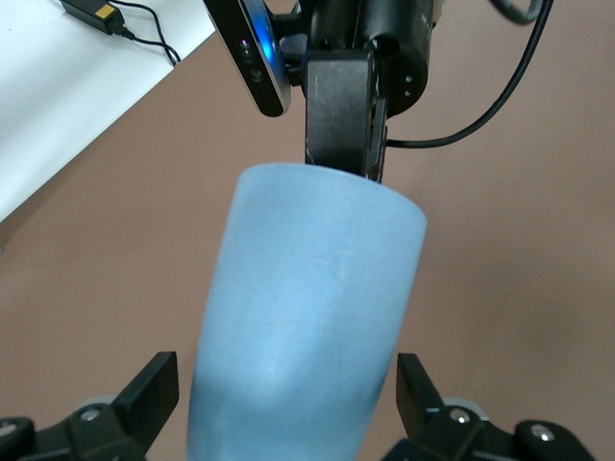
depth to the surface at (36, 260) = 524 mm
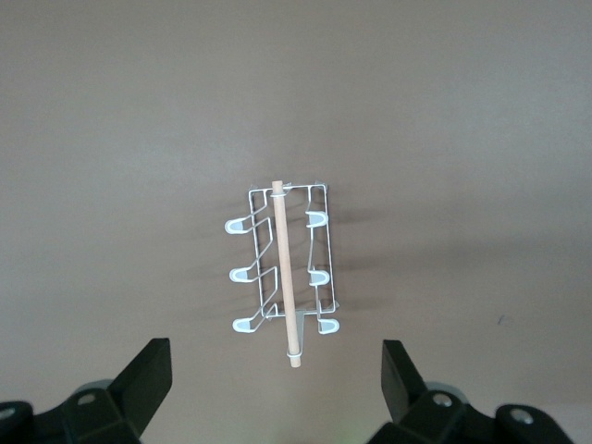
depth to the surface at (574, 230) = 615 mm
